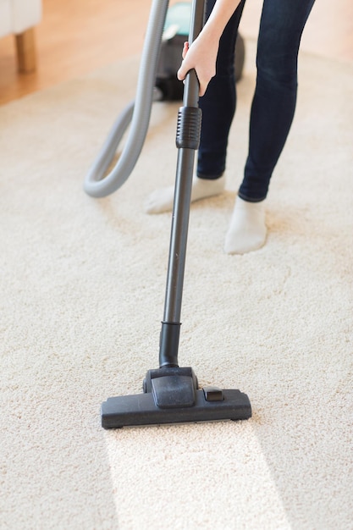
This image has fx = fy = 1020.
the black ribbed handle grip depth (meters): 1.91
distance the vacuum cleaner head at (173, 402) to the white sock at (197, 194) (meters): 0.90
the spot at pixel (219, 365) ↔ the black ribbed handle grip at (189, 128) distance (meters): 0.49
